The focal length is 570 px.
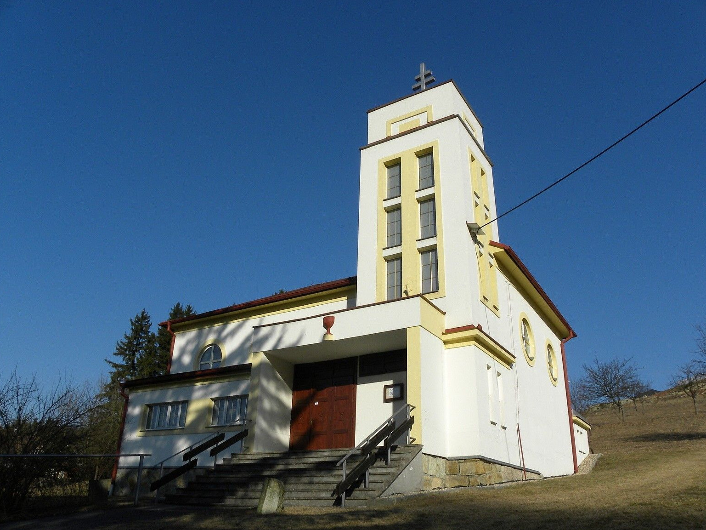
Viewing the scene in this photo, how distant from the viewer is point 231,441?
15.5 metres

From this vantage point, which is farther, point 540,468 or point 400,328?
point 540,468

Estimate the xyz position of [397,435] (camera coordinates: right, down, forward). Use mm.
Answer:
(932, 3584, 12024)

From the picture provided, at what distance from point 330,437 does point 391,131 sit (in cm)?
1056

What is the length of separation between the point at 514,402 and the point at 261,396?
7.28 m

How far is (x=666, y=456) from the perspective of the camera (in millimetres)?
20003

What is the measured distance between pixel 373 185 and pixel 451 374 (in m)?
7.18

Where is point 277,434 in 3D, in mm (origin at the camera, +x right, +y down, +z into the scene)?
(-2136, 4780, 16078)

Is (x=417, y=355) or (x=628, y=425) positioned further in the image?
(x=628, y=425)

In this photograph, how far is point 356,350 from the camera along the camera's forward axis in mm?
15938

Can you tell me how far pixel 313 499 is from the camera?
10.8 m

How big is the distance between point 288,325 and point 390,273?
347cm

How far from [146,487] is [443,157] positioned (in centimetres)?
1384

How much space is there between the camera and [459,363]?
47.3 feet

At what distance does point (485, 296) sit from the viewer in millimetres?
16439

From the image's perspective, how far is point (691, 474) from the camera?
42.9ft

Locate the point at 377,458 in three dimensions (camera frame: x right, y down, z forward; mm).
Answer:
(526, 4101, 12063)

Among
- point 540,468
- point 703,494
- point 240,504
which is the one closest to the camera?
point 703,494

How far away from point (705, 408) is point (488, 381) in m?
31.1

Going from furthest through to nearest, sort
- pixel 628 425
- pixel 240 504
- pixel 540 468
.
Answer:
pixel 628 425, pixel 540 468, pixel 240 504

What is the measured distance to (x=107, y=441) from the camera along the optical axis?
2968 centimetres

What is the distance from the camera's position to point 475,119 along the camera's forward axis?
20.9 metres
